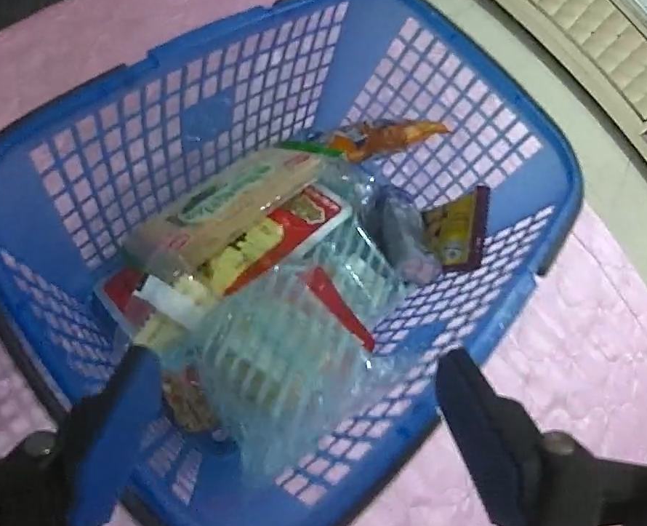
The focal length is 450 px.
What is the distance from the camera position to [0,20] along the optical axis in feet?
1.649

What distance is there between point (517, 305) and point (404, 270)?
10.0 cm

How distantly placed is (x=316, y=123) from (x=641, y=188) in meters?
1.433

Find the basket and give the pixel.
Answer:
(549, 158)

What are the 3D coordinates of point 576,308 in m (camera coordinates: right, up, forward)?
(0.200, -0.039, 0.312)

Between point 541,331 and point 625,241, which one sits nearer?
point 541,331

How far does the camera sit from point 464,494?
0.232m

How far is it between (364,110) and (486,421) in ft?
0.819

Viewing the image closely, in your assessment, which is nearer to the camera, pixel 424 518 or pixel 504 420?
pixel 504 420

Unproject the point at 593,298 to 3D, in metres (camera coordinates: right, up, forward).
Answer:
(0.225, -0.033, 0.323)

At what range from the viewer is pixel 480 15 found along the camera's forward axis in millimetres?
1266

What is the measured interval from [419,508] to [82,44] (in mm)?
373

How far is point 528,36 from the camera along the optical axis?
1318 millimetres

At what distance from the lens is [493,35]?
124.0cm

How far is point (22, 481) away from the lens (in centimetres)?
5.8

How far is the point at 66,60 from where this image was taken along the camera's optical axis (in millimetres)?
248

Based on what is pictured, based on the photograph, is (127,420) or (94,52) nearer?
(127,420)

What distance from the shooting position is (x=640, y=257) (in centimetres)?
109.2
